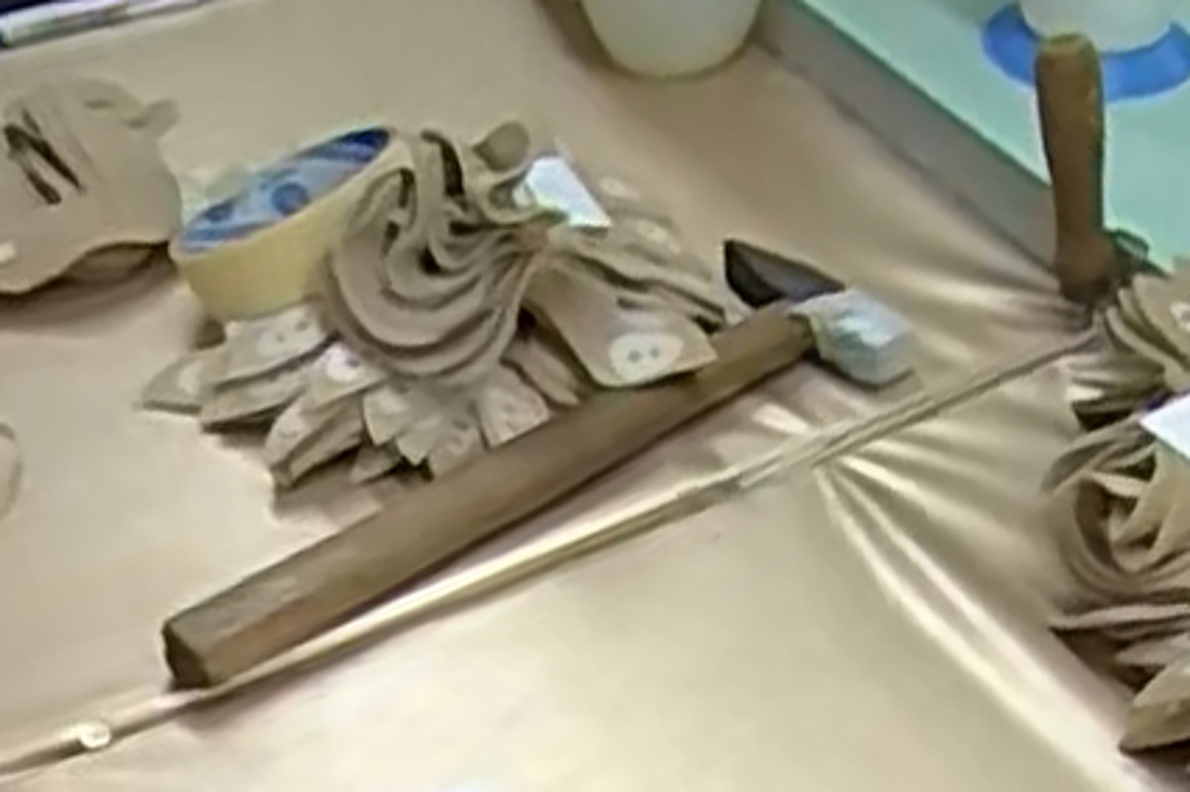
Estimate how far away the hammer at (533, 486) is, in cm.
60.4
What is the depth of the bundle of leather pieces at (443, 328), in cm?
61.5
